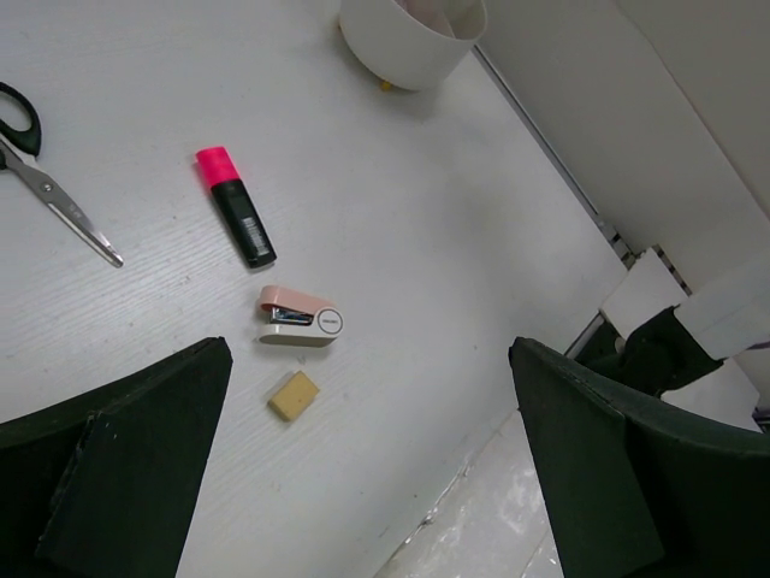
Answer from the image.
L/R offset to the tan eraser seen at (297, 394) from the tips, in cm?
Left 6.1 centimetres
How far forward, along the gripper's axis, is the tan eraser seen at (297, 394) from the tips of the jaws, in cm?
~8.1 centimetres
